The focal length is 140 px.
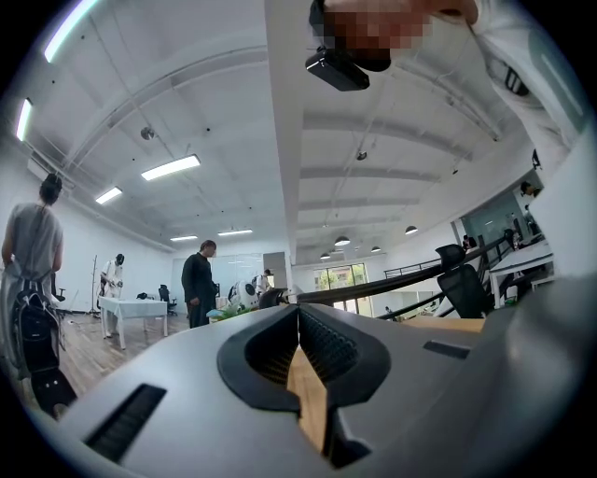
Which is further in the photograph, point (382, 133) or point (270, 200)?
point (270, 200)

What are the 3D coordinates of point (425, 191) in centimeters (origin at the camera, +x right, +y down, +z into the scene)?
(533.8, -187.5, 456.4)

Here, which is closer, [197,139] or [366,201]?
[197,139]

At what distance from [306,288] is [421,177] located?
669.5cm

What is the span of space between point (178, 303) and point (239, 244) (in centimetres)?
358.0

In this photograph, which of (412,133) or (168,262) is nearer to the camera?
(412,133)

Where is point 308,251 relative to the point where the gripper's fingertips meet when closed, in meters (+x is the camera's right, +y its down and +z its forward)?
(0.545, 0.751, 7.420)

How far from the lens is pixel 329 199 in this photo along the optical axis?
4.871 m

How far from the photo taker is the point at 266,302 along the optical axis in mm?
832

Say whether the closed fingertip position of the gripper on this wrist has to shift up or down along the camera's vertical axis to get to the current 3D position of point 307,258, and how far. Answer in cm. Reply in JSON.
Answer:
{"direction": "down", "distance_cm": 108.3}

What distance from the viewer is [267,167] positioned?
321.5 cm

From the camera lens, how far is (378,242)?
7.640 meters

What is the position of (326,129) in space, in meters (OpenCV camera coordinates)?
(0.512, -1.964, 2.193)

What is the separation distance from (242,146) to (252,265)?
14.183ft

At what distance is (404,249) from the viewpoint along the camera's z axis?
21.024 ft

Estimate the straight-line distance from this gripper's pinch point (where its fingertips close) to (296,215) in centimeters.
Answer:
228.8

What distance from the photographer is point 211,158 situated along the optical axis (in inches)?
103.42

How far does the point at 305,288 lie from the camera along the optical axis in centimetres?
675.0

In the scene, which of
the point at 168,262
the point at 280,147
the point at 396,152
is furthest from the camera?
the point at 168,262

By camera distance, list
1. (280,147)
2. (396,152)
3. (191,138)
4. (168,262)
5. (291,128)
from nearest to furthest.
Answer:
(291,128)
(280,147)
(191,138)
(396,152)
(168,262)

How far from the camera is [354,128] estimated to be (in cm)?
223.3

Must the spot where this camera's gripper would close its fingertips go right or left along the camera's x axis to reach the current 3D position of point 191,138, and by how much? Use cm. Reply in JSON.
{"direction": "left", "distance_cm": 208.4}

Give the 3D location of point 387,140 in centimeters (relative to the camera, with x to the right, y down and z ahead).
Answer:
(208.6, -224.4, 258.9)

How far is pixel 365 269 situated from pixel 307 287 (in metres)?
3.305

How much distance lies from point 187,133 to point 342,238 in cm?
495.3

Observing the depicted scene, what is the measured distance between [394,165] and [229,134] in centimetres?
423.4

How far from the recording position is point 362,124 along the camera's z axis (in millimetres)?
2222
